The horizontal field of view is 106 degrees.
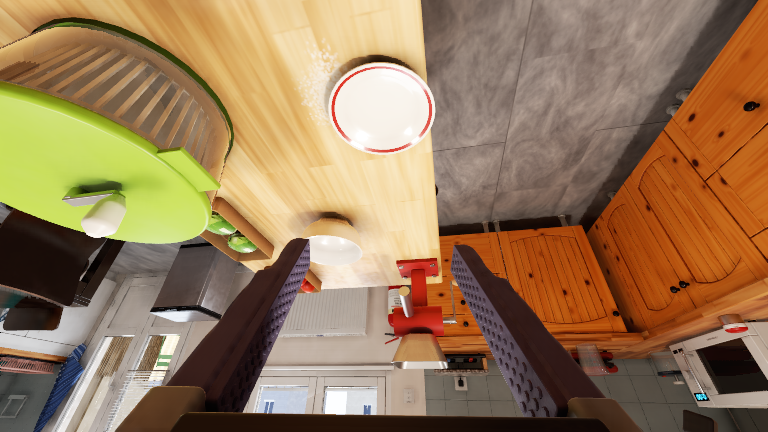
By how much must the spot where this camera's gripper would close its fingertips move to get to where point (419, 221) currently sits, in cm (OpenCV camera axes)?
(7.8, -1.0, 46.3)

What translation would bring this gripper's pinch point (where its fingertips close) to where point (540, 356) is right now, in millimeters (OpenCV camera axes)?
(47, 19, -82)

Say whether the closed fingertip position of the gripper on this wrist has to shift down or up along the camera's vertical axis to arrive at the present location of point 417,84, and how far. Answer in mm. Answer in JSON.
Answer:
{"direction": "up", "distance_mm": 182}

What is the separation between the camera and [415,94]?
37.0cm

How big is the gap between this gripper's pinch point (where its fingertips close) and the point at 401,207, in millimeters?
425

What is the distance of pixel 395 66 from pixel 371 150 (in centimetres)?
13.3

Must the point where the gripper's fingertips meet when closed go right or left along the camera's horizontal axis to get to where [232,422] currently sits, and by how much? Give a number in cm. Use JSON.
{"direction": "left", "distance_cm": 2.6}

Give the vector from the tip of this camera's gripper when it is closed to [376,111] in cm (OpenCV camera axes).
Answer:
(-0.9, -16.5, 23.0)

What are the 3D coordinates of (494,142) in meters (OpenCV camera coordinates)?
(0.616, -0.409, 1.618)

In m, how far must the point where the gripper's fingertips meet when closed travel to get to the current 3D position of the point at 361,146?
0.296

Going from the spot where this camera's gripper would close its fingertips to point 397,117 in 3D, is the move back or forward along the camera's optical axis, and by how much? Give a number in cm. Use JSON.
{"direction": "forward", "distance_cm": 23.7}

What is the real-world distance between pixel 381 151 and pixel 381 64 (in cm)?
13.3

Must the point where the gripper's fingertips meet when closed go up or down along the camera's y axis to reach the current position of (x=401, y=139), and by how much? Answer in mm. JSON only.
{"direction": "up", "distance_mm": 135}

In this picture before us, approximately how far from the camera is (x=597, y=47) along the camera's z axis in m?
1.193

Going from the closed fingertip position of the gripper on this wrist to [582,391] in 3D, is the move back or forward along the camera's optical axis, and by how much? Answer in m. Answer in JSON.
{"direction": "back", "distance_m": 0.092}

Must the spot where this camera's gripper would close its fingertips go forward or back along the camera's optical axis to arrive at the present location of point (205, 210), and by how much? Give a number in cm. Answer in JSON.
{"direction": "forward", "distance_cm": 18.8}

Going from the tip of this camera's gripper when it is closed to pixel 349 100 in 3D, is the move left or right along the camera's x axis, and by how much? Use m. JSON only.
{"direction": "left", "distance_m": 0.044}

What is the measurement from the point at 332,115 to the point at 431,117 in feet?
0.433

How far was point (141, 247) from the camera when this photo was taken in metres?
2.760

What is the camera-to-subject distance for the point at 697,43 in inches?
46.18
